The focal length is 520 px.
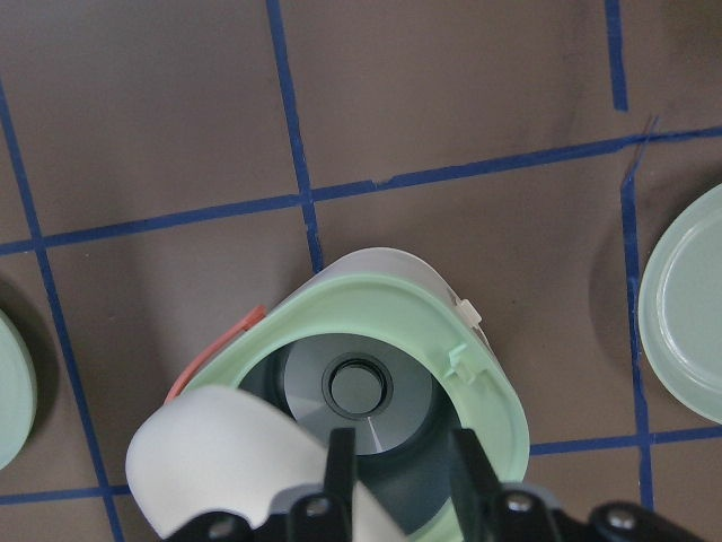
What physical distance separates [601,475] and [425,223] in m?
0.27

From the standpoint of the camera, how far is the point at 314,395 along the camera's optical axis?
394mm

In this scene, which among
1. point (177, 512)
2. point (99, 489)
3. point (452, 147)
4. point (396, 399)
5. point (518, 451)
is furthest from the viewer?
point (99, 489)

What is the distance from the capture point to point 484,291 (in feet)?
1.45

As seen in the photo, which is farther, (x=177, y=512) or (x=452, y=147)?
(x=452, y=147)

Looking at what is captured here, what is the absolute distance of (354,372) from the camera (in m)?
0.38

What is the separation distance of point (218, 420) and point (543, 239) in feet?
0.98

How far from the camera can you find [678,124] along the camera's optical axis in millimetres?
408

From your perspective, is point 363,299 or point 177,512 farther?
point 363,299

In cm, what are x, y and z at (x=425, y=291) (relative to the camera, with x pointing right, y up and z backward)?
(3.2, -1.3, -28.3)

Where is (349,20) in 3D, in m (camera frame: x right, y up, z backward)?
(-0.015, 0.199, -0.420)

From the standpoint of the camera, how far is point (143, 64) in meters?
0.44

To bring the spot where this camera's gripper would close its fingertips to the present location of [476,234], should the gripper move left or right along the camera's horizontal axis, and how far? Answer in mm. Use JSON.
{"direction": "right", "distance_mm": 80}

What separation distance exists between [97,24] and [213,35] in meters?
0.10

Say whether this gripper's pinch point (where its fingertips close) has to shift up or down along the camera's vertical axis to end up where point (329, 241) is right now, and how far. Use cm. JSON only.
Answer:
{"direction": "up", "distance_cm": 8.3}

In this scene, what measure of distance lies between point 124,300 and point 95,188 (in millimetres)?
103

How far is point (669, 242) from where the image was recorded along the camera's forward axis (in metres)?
0.41

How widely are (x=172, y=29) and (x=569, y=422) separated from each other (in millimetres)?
472

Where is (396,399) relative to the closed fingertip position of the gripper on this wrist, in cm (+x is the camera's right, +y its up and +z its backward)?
(1.1, -3.8, -23.1)

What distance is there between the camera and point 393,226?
441mm

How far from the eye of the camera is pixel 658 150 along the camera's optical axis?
16.25 inches

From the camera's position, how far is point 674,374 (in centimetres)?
42.6

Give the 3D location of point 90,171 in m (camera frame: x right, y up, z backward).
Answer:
(-0.243, 0.085, -0.457)

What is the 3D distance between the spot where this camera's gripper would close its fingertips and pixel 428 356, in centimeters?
11.7

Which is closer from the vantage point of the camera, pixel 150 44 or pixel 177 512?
pixel 177 512

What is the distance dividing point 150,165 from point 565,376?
40.1cm

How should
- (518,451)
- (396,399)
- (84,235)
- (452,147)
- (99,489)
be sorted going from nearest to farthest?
(518,451) → (396,399) → (452,147) → (84,235) → (99,489)
